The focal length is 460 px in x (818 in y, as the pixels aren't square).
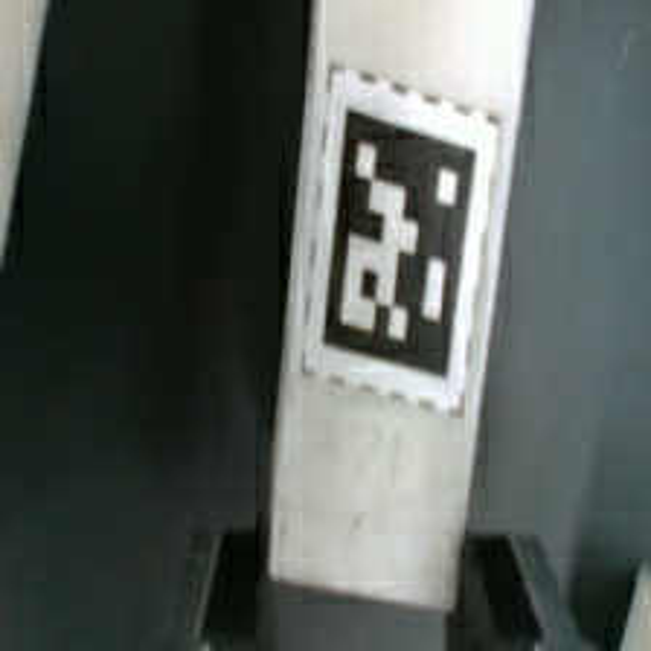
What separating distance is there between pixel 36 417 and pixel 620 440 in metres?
0.13

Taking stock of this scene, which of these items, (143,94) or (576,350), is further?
(576,350)

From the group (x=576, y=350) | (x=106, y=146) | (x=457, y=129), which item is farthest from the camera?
(x=576, y=350)

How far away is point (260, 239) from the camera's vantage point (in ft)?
0.31

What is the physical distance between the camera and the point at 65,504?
94mm

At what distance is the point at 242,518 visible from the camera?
0.10 m

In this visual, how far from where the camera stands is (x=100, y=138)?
88 millimetres

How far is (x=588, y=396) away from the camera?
111mm

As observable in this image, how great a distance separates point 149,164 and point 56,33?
0.067ft

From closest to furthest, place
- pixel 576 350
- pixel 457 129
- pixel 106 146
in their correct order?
pixel 457 129, pixel 106 146, pixel 576 350

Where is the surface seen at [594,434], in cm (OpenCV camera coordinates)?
(6.4, 1.6, 11.2)

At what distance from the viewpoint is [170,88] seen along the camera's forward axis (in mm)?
89

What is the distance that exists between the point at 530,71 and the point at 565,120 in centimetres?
1.1

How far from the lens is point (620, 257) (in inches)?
4.26

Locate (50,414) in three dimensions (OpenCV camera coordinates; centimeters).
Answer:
(-5.6, 1.0, 9.2)

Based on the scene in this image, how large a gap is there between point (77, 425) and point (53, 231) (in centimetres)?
2.2

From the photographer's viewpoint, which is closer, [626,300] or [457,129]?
[457,129]

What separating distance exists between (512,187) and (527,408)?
30 millimetres

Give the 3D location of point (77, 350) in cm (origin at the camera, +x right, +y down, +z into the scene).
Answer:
(-5.0, 0.3, 9.1)

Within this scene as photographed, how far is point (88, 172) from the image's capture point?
88 millimetres

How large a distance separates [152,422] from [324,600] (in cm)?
4.4

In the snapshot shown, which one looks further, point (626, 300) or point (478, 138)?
point (626, 300)

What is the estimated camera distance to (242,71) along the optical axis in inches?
3.58
